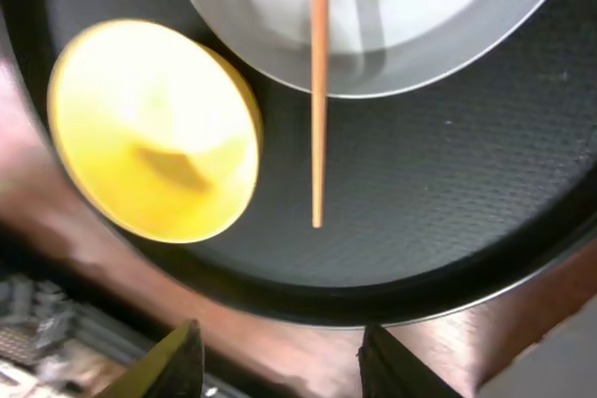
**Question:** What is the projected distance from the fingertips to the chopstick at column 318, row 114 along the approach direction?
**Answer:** About 0.126 m

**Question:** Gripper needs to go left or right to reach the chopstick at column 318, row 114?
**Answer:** Right

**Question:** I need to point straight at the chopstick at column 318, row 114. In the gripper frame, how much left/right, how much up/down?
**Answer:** Right 0.020 m, up 0.033 m

